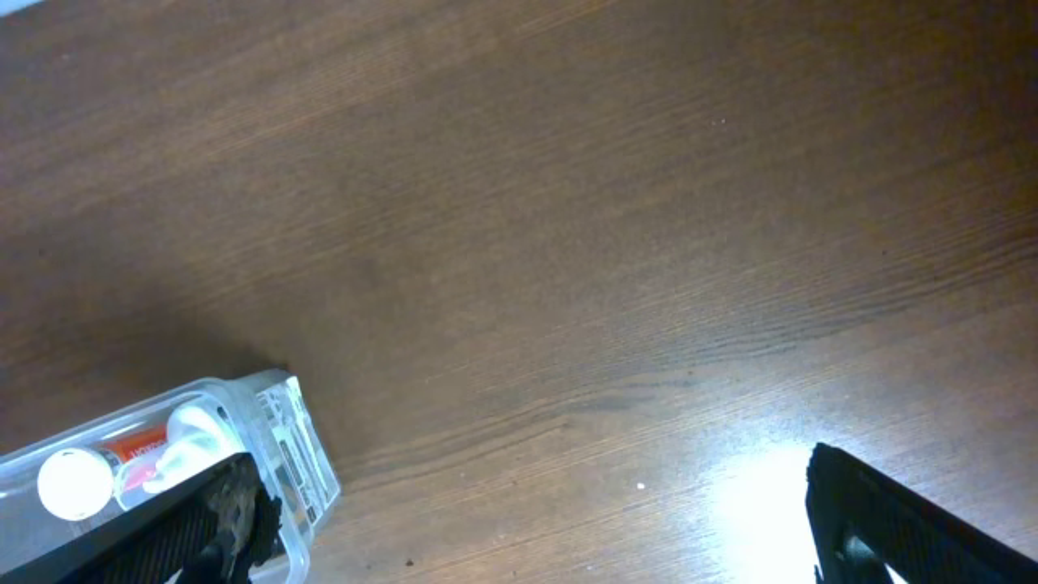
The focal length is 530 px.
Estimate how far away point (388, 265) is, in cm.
38.3
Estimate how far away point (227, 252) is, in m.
0.386
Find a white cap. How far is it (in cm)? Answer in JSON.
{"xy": [77, 480], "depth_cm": 25.0}
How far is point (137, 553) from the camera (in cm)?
6.2
